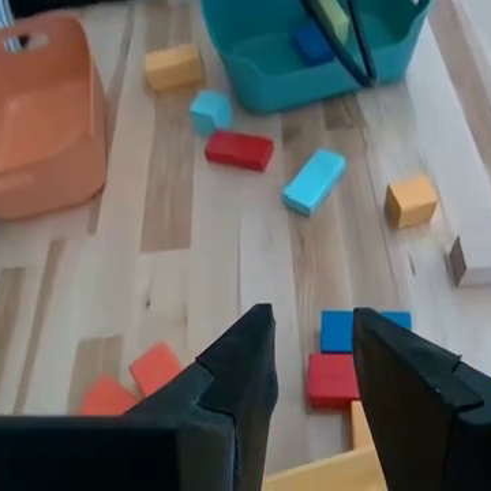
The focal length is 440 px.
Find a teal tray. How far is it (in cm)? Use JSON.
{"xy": [248, 25], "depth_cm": 49.1}
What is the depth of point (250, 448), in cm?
7.4
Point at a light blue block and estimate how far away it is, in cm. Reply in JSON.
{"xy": [307, 191], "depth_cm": 37.6}
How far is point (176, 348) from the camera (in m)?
0.337
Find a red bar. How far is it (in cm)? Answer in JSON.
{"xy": [233, 149], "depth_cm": 41.2}
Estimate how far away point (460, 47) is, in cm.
46.8
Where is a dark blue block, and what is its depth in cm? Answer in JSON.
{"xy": [310, 41], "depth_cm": 47.1}
